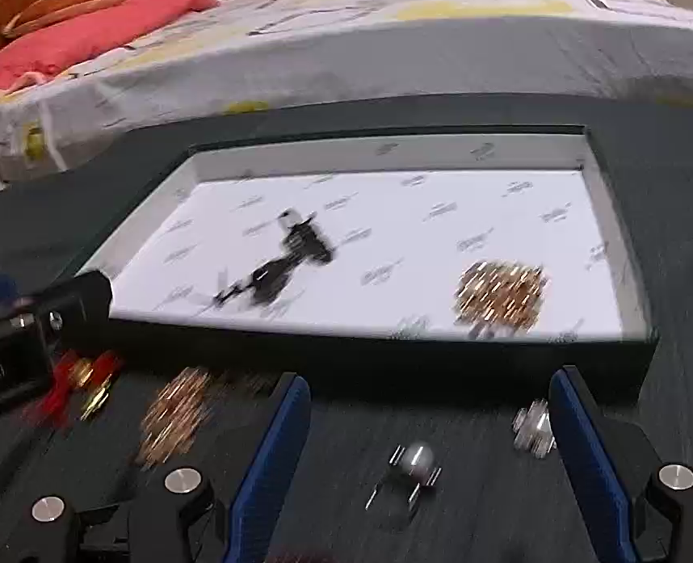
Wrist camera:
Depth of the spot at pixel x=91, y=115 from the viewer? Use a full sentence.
Relative to the camera, the spot at pixel x=91, y=115 sits at a depth of 78.5 cm.
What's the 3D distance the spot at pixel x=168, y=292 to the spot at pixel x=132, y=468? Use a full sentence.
The vector from the spot at pixel x=168, y=292 to the spot at pixel x=132, y=468 has a length of 12.8 cm.
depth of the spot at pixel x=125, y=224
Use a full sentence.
The spot at pixel x=125, y=224 sits 34.1 cm from the camera.
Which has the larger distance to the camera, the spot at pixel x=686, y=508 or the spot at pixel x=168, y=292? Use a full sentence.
Of the spot at pixel x=686, y=508 and the spot at pixel x=168, y=292, the camera is farther from the spot at pixel x=168, y=292.
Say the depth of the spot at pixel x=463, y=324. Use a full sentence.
The distance between the lens and the spot at pixel x=463, y=324 is 23.5 cm.
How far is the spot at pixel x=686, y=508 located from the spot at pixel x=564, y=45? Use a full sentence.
The direct distance between the spot at pixel x=686, y=508 and the spot at pixel x=564, y=45 works out to 57.4 cm.
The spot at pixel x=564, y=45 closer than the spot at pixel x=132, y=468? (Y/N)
N
